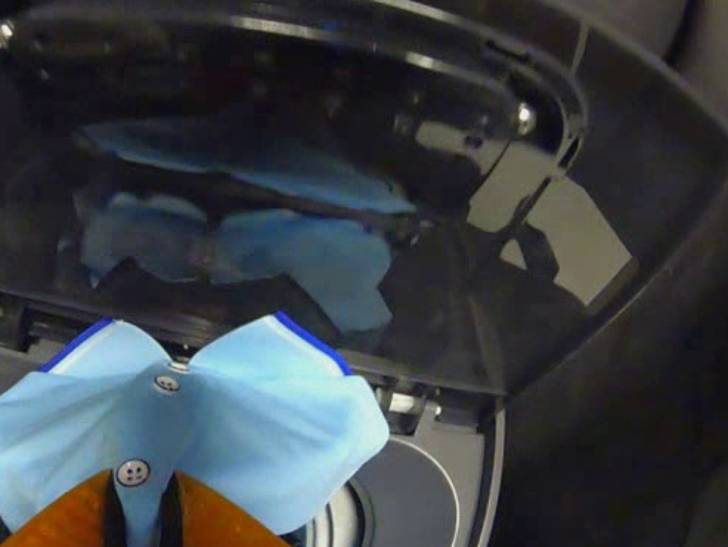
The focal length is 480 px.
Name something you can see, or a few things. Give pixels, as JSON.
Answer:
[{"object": "light blue buttoned garment", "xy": [173, 416]}]

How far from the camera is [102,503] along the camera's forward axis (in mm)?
100

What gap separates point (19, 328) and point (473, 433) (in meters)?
0.306

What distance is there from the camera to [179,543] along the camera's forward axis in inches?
3.54

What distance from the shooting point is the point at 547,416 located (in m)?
0.299

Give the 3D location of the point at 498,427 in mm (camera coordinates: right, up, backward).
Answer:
(104, -116, -318)

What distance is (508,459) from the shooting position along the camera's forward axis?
31.1 centimetres

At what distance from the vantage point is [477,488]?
305mm

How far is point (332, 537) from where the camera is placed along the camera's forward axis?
270mm

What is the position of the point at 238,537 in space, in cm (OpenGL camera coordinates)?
(-2.3, -7.2, -9.8)

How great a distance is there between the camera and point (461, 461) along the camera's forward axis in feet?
1.013

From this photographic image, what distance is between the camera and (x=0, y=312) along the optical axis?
0.216 meters
